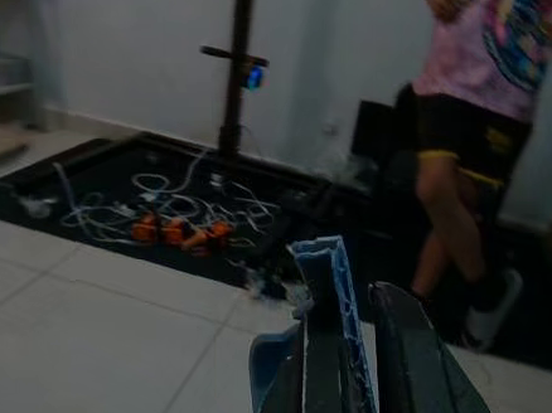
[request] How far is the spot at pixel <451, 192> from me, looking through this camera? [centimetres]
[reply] Approximately 124.5cm.
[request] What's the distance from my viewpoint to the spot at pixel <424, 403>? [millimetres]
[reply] Approximately 72mm.
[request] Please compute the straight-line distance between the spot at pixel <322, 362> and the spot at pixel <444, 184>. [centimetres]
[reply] Approximately 122.6cm.
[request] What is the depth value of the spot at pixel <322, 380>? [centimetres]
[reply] Approximately 7.8cm.
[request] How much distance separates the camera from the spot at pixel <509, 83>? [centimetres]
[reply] Approximately 126.5cm.
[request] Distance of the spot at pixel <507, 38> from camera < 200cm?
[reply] Yep.
